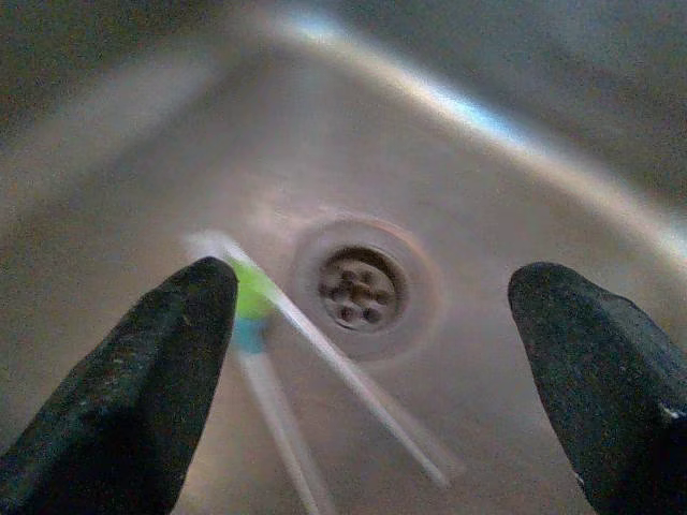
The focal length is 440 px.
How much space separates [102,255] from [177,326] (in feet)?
0.629

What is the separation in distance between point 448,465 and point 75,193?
0.802 feet

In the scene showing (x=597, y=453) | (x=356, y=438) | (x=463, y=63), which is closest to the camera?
(x=597, y=453)

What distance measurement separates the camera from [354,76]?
299 mm

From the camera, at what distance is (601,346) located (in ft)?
0.222

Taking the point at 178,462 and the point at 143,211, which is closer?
the point at 178,462

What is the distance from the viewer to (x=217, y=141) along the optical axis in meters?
0.274

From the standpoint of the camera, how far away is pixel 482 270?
262mm

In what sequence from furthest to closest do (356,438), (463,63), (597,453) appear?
(463,63) > (356,438) > (597,453)

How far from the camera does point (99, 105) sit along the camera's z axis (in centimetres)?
25.2

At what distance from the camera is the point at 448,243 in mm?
267

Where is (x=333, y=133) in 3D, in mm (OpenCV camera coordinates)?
(-5, -79, 289)

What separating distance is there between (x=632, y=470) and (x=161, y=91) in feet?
0.964

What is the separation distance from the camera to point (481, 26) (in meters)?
0.240

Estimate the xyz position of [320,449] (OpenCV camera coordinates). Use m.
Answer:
(-0.010, 0.095, 0.208)

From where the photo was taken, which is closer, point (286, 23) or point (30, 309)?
point (30, 309)

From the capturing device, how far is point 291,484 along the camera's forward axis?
0.653 ft

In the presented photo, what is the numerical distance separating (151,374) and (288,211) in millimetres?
205

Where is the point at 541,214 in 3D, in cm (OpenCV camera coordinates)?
(13.0, -2.4, 27.9)

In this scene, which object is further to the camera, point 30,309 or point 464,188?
point 464,188

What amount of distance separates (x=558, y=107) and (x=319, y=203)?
15.0 centimetres

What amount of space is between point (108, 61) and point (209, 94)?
6.0 cm

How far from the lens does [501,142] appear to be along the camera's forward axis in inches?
11.01
